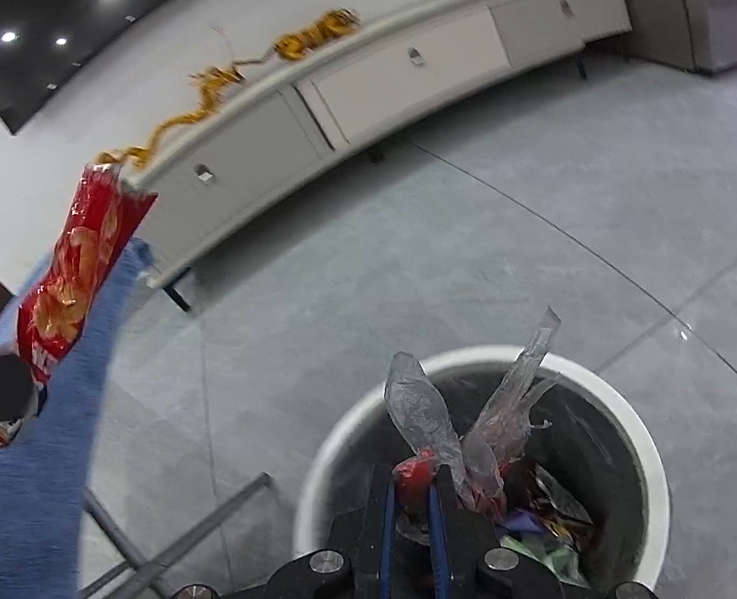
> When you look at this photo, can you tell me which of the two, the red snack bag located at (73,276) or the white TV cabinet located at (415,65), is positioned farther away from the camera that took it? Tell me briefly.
The white TV cabinet is the more distant one.
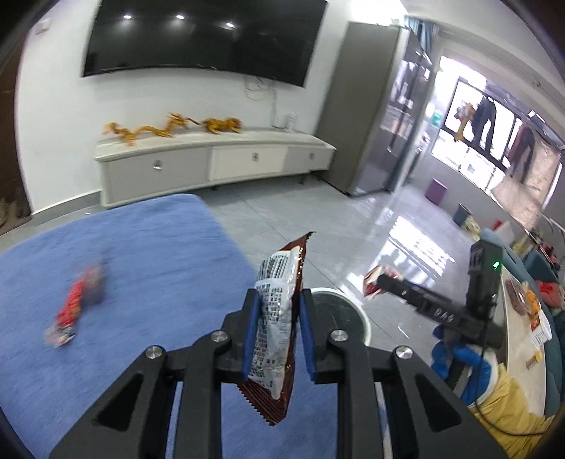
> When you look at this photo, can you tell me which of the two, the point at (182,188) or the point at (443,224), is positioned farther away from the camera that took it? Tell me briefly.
The point at (443,224) is the more distant one.
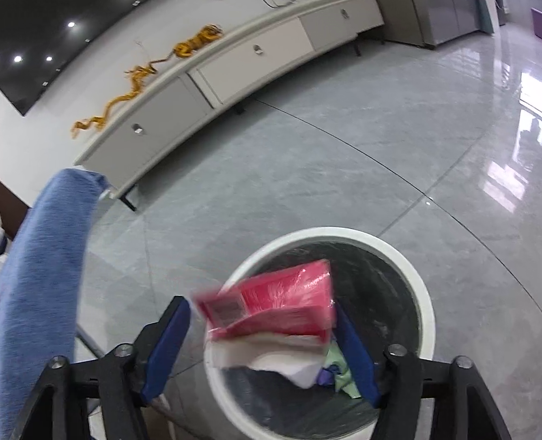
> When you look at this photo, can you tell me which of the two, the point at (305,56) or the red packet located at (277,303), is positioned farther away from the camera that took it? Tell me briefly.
The point at (305,56) is the more distant one.
